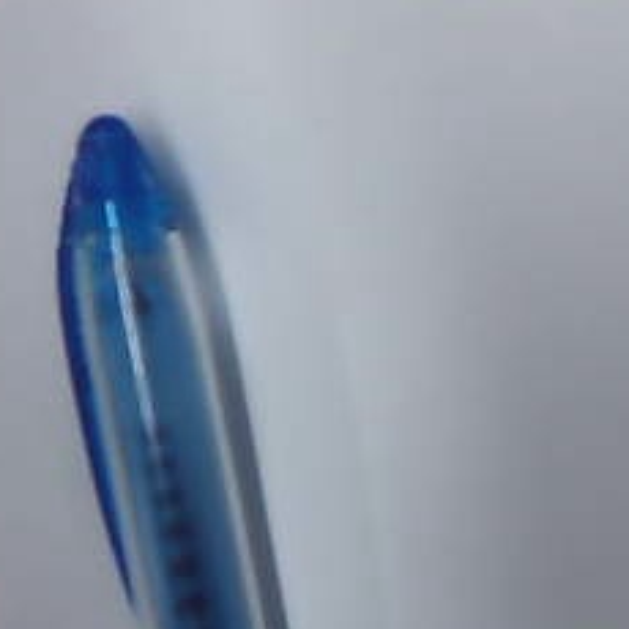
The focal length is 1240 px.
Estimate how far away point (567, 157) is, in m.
0.13
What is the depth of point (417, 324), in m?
0.14
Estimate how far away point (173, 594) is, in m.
0.13
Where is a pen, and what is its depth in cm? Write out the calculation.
Pixel: (143, 315)
Opposite edges: (121, 576), (257, 545)
Size in pixels = √((257 − 121)² + (576 − 545)²) = 139 px
Actual size ≈ 1.5 cm
Depth = focal length × actual size / size in pixels = 1240 × 1.5 / 139 = 13.4 cm
